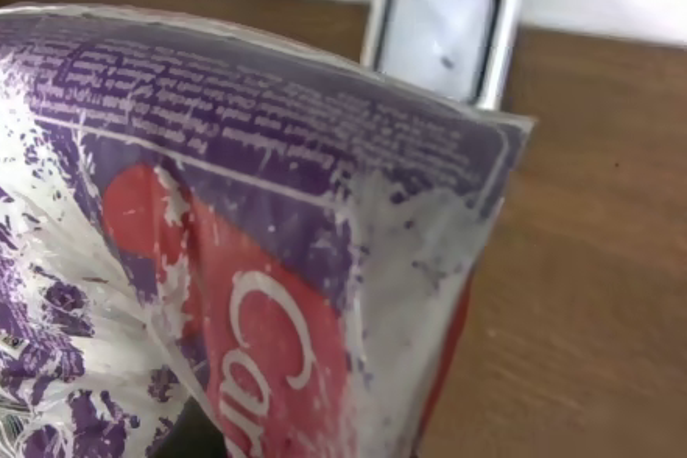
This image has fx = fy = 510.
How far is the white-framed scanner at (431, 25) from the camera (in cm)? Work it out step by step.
True size ≈ 9.0 cm
Opposite edges: (370, 13), (513, 43)
Apparent size = √((513 - 370)² + (43 - 13)²) = 146 px
Distance from the camera = focal length × true size / apparent size = 510 × 9.0 / 146 = 31.4 cm
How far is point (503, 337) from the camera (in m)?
0.307
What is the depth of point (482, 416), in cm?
29.6
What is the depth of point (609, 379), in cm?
27.9
